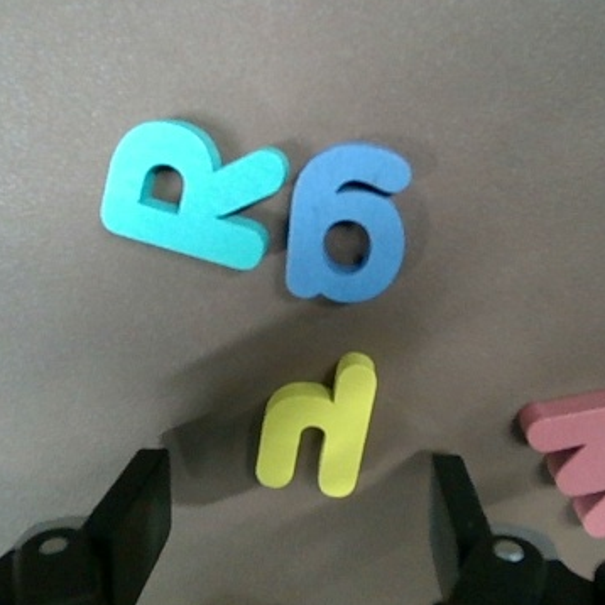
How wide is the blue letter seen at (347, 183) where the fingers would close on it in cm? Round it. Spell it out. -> two centimetres
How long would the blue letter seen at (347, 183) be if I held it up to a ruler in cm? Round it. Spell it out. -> three centimetres
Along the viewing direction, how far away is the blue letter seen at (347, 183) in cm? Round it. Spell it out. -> fourteen centimetres
